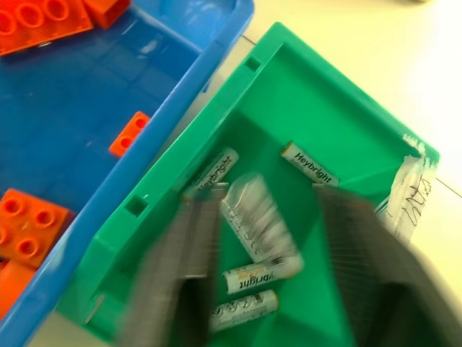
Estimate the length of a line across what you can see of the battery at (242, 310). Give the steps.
Physical span ≈ 1.3 cm
Opposite edges: (239, 299), (246, 321)
Apparent span = √((246 - 239)² + (321 - 299)²) = 23 px
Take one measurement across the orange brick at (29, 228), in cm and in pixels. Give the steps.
Physical span ≈ 3.0 cm
Opposite edges: (17, 261), (40, 200)
Apparent span = √((40 - 17)² + (261 - 200)²) = 65 px
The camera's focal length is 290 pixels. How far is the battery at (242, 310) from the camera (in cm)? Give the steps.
Depth = focal length · physical span / apparent span = 290 · 1.3 / 23 = 16.4 cm
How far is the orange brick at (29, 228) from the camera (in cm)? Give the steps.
Depth = focal length · physical span / apparent span = 290 · 3.0 / 65 = 13.4 cm
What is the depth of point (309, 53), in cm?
14.3
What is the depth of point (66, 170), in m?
0.17
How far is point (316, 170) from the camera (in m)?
0.21
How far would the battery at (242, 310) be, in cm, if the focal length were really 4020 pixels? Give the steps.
Depth = focal length · physical span / apparent span = 4020 · 1.3 / 23 = 227.2 cm
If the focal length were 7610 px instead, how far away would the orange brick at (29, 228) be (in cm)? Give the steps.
Depth = focal length · physical span / apparent span = 7610 · 3.0 / 65 = 351.2 cm
